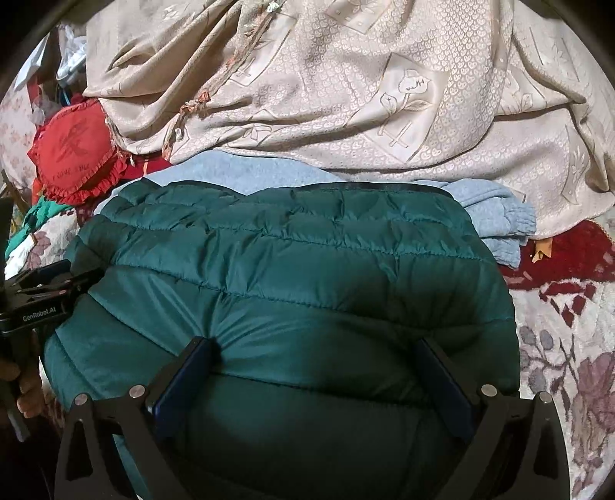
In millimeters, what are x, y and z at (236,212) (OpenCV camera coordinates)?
(-55, -45, 169)

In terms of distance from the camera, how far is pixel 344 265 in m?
0.13

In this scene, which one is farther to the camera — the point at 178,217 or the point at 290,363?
the point at 178,217

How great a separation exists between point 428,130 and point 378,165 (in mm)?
94

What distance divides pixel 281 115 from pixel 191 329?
32.7 centimetres

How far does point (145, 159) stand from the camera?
1.363 feet

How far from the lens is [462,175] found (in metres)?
0.26

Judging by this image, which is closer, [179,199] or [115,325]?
[115,325]

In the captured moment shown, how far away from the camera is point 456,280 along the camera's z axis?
124 mm

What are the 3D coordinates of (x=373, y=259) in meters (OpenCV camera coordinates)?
(0.037, -0.008, 0.137)

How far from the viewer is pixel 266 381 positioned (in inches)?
3.80

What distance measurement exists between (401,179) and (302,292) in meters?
0.27

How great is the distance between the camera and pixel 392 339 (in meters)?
0.11

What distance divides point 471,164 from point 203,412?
1.243ft

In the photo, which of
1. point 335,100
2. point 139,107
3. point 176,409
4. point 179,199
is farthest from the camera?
point 139,107

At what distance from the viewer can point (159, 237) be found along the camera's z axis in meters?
0.16

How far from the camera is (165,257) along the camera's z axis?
0.14 m

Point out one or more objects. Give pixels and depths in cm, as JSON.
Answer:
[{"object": "light blue garment", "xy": [492, 215], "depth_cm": 21.2}]
